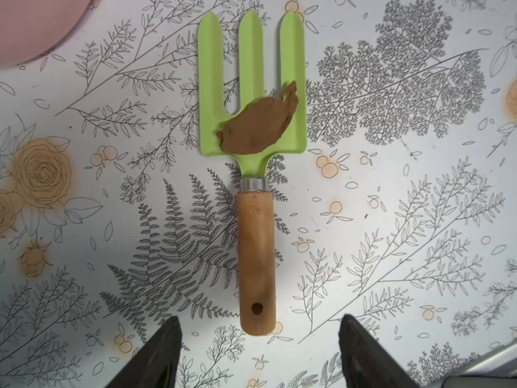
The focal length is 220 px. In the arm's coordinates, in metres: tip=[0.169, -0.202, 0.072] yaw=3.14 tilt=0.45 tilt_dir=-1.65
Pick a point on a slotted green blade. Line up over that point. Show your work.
Slotted green blade: pixel (213, 115)
Going straight down, the gripper lands at: (255, 288)
Error right in the picture ~ -0.026 m
Error up in the picture ~ 0.101 m
Picture right, in the arm's axes = (cos(yaw), sin(yaw)) = (cos(3.14), sin(3.14)) = (-1.000, 0.002)
Picture up, in the arm's axes = (-sin(yaw), cos(yaw)) = (-0.002, -1.000)
Move = error right * picture right + error up * picture up = -0.026 * (-1.000, 0.002) + 0.101 * (-0.002, -1.000) = (0.026, -0.101) m
Target = tip + move = (0.169, -0.202) + (0.026, -0.101) = (0.195, -0.303) m
Length of the move = sqrt(0.026**2 + (-0.101)**2) = 0.104 m
Lined up before moving (within 0.02 m)? 0.104 >= 0.02, so no
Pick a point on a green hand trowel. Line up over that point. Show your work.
Green hand trowel: pixel (255, 208)
Going straight down, the gripper lands at: (255, 288)
Error right in the picture ~ 0.001 m
Error up in the picture ~ 0.044 m
Picture right, in the arm's axes = (cos(yaw), sin(yaw)) = (cos(3.14), sin(3.14)) = (-1.000, 0.002)
Picture up, in the arm's axes = (-sin(yaw), cos(yaw)) = (-0.002, -1.000)
Move = error right * picture right + error up * picture up = 0.001 * (-1.000, 0.002) + 0.044 * (-0.002, -1.000) = (-0.001, -0.044) m
Target = tip + move = (0.169, -0.202) + (-0.001, -0.044) = (0.168, -0.246) m
Length of the move = sqrt((-0.001)**2 + (-0.044)**2) = 0.044 m
Lined up before moving (within 0.02 m)? 0.044 >= 0.02, so no
